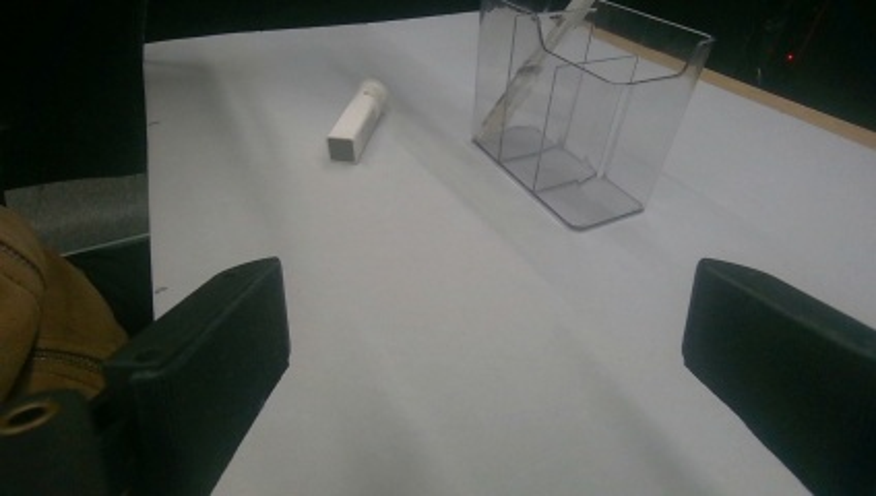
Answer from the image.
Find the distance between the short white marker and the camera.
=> Approx. 309 millimeters.
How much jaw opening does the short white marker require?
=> Approx. 24 millimeters.
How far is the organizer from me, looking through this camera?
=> Approx. 214 millimeters.
